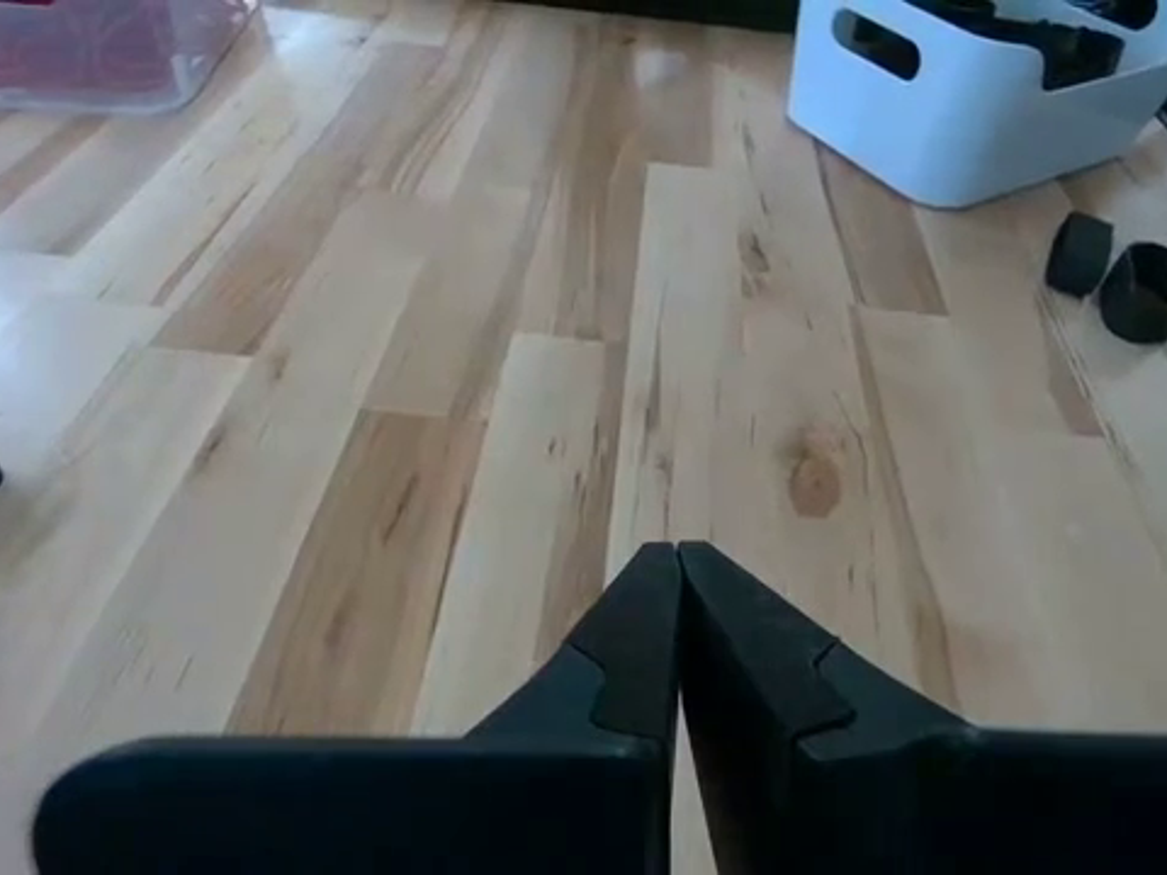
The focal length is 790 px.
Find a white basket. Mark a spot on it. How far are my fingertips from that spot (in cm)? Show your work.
Where the fingertips would meet: pixel (683, 581), depth ≈ 11.0 cm
White basket: pixel (959, 132), depth ≈ 35.6 cm
Ahead = object depth - fingertip depth = 35.6 - 11.0 = 24.6 cm
Right of the fingertips ≈ 14.8 cm
Down from the fingertips ≈ -16.1 cm
Straight-line distance = √(ahead² + right² + down²) = √(24.6² + 14.8² + (-16.1)²) = 32.9 cm
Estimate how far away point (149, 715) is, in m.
0.190
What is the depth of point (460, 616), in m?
0.215
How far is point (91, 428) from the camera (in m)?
0.249
